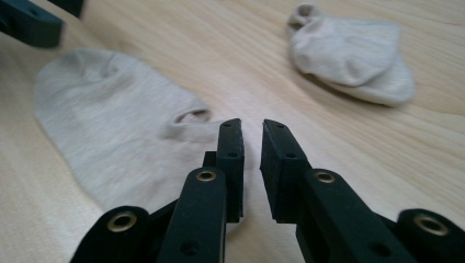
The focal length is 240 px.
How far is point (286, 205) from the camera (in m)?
0.076
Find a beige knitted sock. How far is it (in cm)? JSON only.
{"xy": [344, 52], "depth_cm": 15.7}
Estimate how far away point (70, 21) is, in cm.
21.8
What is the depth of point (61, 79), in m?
0.177
